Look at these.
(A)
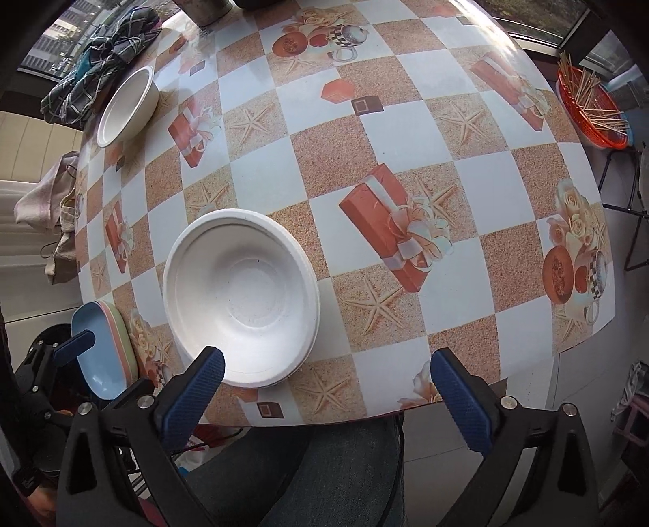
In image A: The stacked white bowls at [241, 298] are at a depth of 21 cm.
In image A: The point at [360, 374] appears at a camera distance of 20 cm.
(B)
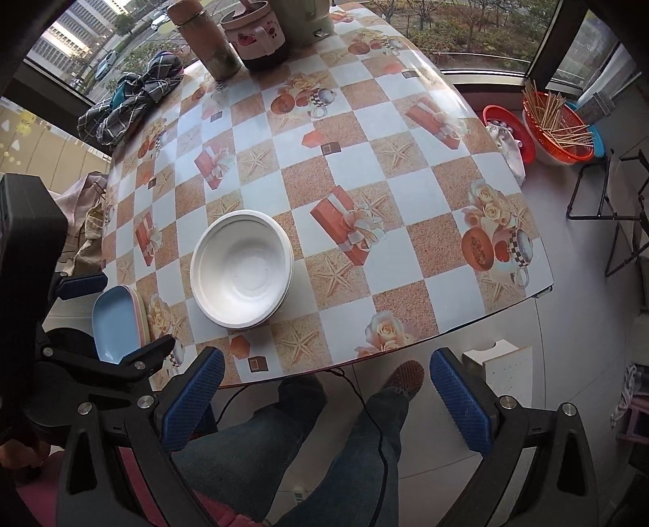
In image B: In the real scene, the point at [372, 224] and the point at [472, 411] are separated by 25 cm, point to point.
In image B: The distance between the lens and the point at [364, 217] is 29 cm.
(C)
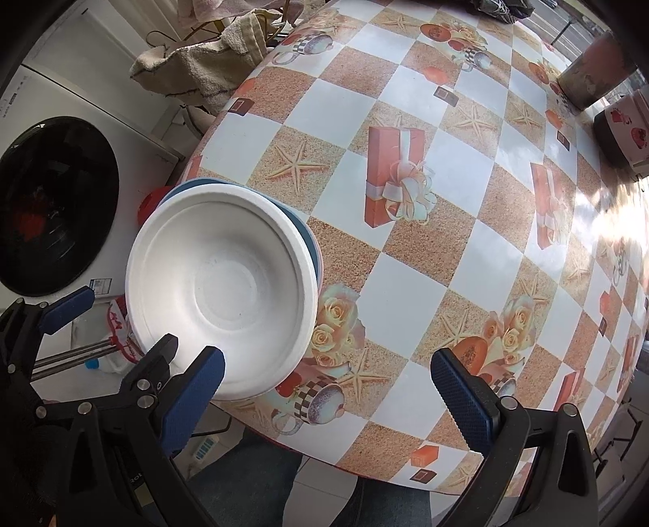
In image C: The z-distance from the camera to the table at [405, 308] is 22 cm.
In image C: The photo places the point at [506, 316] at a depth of 22 cm.
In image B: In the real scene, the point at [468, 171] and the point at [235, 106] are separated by 40 cm, point to point.
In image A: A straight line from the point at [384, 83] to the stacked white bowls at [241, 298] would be 24 cm long.
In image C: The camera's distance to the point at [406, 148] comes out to 22 cm.
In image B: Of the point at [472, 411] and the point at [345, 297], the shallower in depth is the point at [472, 411].
